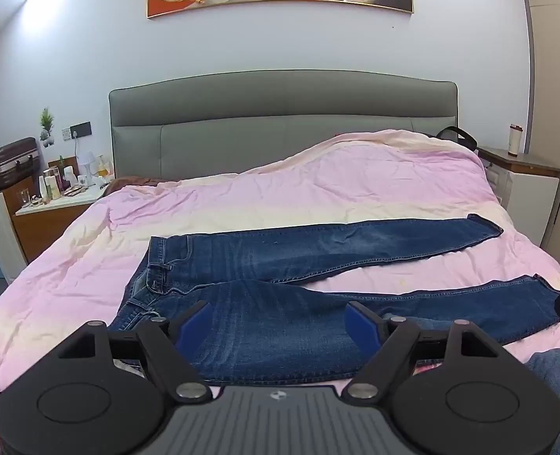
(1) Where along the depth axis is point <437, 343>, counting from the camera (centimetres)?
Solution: About 7.8 centimetres from the camera.
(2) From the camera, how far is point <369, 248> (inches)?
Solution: 27.9 inches.
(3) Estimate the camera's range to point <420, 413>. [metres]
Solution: Maybe 0.050 metres.
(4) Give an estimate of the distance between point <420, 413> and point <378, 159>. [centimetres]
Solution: I'd say 108.6 centimetres.
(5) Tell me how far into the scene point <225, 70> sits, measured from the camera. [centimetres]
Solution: Depth: 128.4 centimetres.
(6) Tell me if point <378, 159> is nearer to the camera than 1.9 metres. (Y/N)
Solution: Y.
